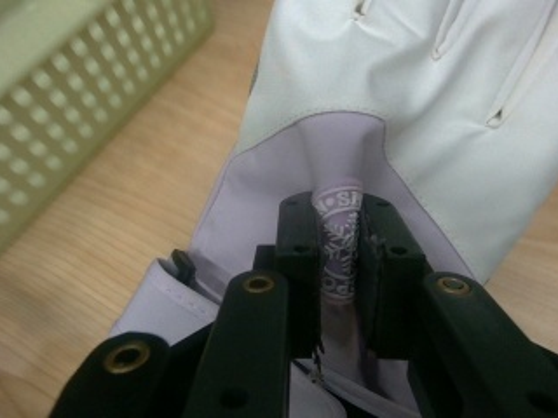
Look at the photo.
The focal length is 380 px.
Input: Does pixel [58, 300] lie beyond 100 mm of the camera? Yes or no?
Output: yes
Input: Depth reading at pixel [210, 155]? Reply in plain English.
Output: Roughly 270 mm.
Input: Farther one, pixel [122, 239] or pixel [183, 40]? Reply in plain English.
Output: Pixel [183, 40] is more distant.
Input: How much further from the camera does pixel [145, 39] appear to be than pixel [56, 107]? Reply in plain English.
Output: Around 36 mm, I think.
